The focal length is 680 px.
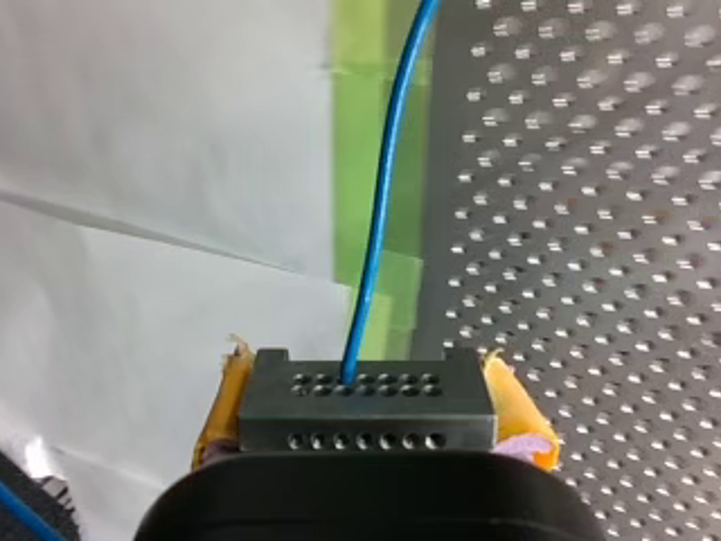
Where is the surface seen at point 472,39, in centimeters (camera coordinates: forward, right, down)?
(31.6, 5.1, -10.6)

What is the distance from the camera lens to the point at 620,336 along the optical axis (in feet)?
1.158

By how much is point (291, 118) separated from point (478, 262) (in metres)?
0.126

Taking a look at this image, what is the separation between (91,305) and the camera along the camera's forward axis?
486 mm

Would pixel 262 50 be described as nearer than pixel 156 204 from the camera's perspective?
Yes

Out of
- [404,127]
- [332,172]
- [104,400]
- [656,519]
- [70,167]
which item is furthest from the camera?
[104,400]

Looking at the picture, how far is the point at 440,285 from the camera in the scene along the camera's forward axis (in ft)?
1.231

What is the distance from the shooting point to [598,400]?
1.229ft

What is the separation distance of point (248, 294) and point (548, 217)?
190 mm

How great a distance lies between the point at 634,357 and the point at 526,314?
0.193 ft

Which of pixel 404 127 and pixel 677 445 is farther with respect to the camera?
pixel 677 445

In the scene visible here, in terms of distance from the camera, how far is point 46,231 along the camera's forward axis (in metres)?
0.464

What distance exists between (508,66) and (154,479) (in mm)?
442

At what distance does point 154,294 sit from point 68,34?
16.6 centimetres

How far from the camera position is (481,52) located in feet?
1.041

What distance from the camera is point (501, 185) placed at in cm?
34.0

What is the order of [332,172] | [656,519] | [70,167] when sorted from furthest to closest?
1. [70,167]
2. [656,519]
3. [332,172]

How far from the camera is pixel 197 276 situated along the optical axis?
436mm

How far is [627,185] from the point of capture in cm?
32.0

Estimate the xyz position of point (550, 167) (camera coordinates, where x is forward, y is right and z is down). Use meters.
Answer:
(0.328, 0.091, -0.049)

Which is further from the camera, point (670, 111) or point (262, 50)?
point (262, 50)

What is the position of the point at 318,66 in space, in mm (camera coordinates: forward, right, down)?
(345, -21, -103)

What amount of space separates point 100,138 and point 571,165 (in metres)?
0.276
